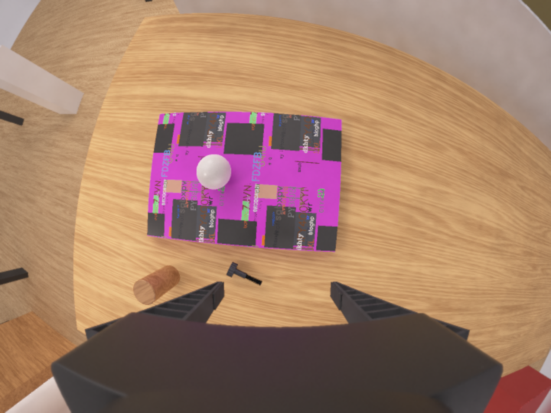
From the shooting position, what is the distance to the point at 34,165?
121.3cm

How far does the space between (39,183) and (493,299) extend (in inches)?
100.72

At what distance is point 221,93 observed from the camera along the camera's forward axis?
11.54 inches

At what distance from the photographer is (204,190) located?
27.8 centimetres

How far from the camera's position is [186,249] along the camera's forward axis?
0.959 ft

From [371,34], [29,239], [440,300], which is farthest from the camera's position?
[29,239]

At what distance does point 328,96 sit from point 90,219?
40.7 centimetres

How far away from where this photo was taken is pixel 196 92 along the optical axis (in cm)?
29.3

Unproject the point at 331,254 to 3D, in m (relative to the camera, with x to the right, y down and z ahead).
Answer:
(0.072, 0.062, 0.291)

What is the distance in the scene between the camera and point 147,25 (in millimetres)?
295

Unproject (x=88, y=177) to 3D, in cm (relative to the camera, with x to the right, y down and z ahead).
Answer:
(-30.4, -4.8, 29.4)

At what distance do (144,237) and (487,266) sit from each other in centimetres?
57.2

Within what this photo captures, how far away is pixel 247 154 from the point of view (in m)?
0.278

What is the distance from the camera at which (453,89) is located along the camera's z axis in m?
0.291

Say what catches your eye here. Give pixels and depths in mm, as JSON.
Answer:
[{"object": "ball", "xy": [213, 171], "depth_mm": 239}, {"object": "bolt", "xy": [241, 274], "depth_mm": 279}, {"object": "book", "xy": [261, 186], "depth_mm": 278}, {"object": "cylinder", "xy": [155, 284], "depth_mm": 227}]

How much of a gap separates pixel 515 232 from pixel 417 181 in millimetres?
290

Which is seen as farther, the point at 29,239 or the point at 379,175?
the point at 29,239

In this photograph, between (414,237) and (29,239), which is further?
(29,239)
